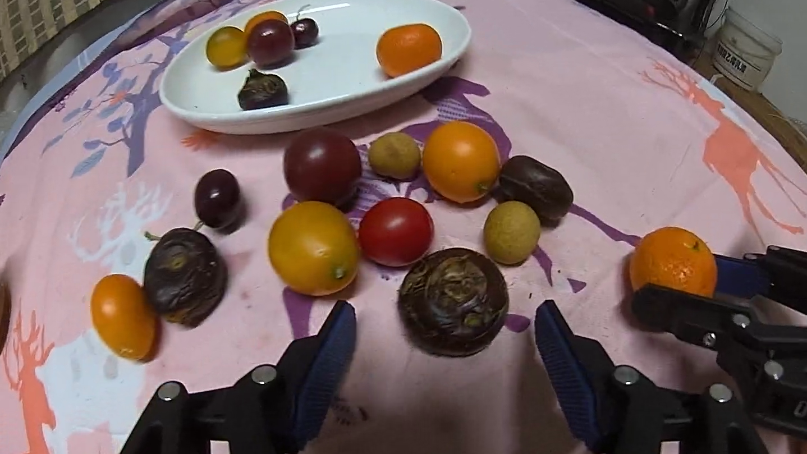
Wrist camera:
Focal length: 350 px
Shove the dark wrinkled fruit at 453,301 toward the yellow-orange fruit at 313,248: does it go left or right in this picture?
left
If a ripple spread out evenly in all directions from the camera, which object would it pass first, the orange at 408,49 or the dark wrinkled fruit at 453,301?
the dark wrinkled fruit
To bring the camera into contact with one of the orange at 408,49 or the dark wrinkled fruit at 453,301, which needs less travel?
the dark wrinkled fruit
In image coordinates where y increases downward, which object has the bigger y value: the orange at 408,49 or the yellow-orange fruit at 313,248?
the yellow-orange fruit
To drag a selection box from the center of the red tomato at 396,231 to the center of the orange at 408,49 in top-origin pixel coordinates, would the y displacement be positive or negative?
negative
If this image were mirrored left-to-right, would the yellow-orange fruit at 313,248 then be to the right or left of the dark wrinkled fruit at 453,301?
right
